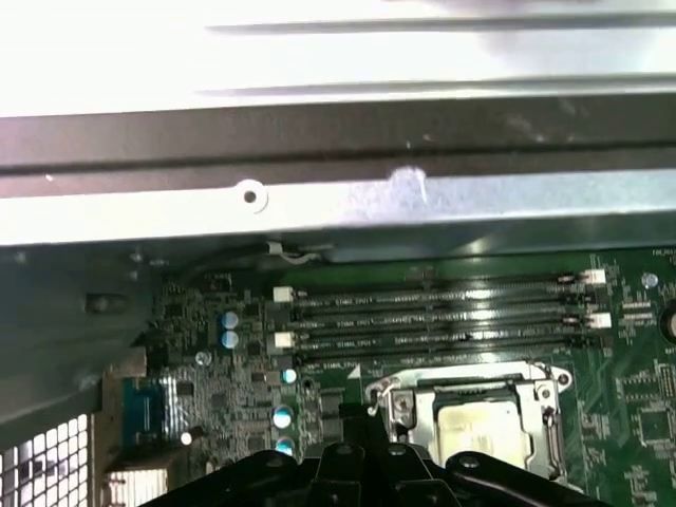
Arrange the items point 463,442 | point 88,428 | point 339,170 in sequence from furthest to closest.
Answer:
point 463,442 > point 88,428 > point 339,170

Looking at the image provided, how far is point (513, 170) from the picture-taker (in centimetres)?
6.2

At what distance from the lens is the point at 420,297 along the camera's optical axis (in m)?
0.208

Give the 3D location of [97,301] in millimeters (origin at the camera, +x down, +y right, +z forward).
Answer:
(12, -68, 119)

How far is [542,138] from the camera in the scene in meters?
0.061

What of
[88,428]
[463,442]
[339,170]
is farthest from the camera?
[463,442]

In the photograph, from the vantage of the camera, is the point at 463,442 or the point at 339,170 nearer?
the point at 339,170

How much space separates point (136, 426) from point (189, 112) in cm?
17.5

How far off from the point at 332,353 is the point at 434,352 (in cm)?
5.0

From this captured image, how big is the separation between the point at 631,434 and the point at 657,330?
5.4 cm

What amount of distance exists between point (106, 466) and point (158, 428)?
0.093ft

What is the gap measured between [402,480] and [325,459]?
0.020 meters

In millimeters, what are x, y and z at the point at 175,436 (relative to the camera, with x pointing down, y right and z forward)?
(84, -75, 195)

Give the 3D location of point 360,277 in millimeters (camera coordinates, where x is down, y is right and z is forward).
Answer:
(10, 12, 208)

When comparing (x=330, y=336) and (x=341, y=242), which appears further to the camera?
(x=330, y=336)

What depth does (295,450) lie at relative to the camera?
0.648 feet

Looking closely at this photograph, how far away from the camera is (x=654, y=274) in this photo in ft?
0.707

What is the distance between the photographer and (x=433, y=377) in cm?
20.3

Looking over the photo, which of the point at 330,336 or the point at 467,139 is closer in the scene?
the point at 467,139

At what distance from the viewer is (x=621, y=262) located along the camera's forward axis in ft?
0.706

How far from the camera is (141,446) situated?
18.8cm

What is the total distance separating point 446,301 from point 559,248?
0.206 feet

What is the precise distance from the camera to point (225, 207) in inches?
2.35
